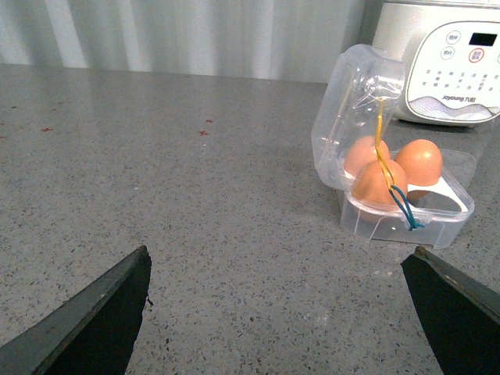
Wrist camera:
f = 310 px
The axial distance from the jaws to the box seen at (406, 227) is 11.3 cm.
Relative to the gripper, the box seen at (406, 227) is on the right.
